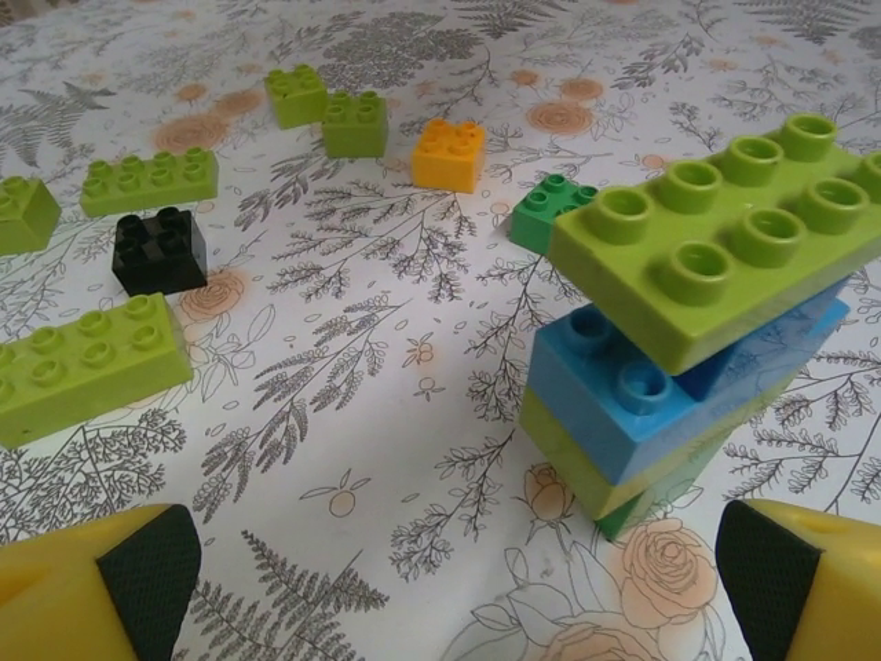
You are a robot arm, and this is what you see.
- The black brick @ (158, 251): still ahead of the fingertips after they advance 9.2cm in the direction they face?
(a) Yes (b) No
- a
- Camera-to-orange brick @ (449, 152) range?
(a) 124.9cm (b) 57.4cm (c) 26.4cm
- c
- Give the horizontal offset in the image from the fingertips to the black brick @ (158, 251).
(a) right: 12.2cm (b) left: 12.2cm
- b
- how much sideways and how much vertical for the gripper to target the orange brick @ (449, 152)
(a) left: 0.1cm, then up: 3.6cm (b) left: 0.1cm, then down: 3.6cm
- a
